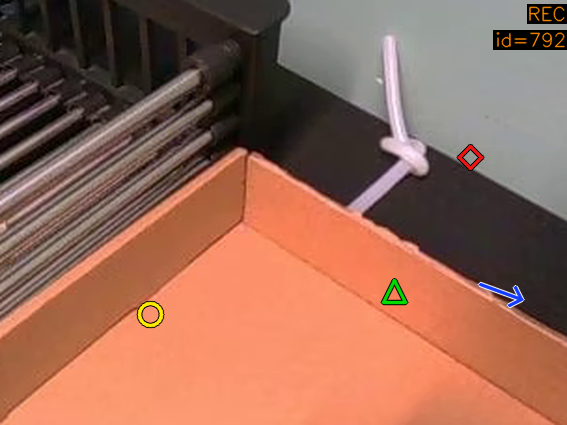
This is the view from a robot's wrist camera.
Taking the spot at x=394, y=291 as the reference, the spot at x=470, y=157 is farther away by 86 mm.
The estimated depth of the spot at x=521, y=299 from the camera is 307 mm.
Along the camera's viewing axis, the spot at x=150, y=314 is 287 mm out.
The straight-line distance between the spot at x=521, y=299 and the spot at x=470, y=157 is 91 mm.
